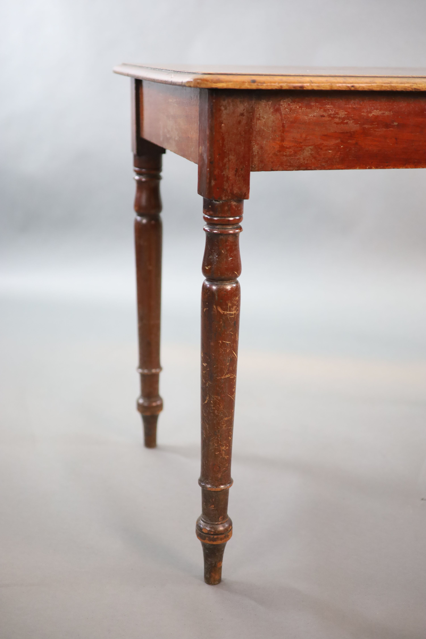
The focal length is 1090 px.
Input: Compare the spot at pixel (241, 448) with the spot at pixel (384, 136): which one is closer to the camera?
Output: spot at pixel (384, 136)
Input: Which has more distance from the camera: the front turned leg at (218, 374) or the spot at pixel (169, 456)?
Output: spot at pixel (169, 456)
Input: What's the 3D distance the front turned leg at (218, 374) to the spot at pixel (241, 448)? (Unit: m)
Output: 0.56
